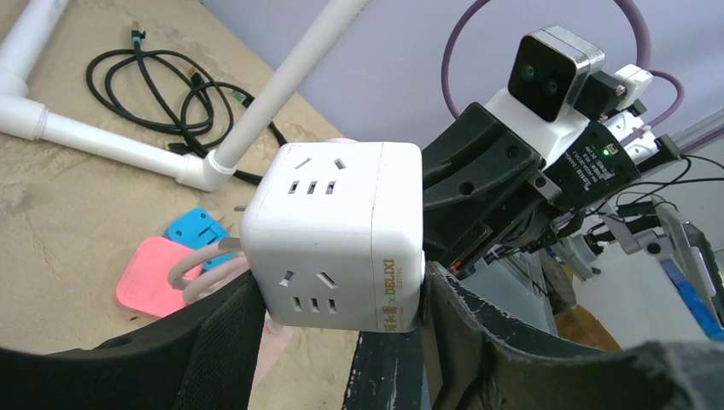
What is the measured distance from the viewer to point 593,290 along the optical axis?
9.669 ft

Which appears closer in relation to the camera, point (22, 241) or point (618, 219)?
point (22, 241)

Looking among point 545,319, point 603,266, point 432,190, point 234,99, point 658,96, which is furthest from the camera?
point 603,266

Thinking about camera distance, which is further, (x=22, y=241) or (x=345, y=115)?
(x=345, y=115)

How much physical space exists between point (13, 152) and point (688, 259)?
0.903 metres

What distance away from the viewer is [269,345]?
0.373 m

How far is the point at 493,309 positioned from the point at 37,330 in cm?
32.2

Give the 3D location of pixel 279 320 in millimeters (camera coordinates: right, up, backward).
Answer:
(-32, -41, -132)

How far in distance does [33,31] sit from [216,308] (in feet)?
1.417

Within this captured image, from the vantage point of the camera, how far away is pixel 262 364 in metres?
0.355

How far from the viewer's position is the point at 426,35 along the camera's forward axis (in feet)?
2.115

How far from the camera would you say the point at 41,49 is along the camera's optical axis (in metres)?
0.358

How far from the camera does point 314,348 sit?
41.4cm

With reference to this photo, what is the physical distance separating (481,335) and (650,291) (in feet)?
10.871

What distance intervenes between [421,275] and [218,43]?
0.623 meters

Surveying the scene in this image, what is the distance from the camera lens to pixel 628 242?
799mm

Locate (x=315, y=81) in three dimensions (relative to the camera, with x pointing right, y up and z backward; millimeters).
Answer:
(-105, 253, -731)

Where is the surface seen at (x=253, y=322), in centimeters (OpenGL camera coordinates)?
(-3.7, -3.7, -11.9)

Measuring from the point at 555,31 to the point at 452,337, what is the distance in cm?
19.4

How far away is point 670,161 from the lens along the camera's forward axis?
1.444ft

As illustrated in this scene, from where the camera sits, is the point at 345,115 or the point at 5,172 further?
the point at 345,115

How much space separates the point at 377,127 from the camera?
76.3 centimetres

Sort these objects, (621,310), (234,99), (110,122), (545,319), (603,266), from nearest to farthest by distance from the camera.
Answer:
(110,122)
(234,99)
(545,319)
(621,310)
(603,266)
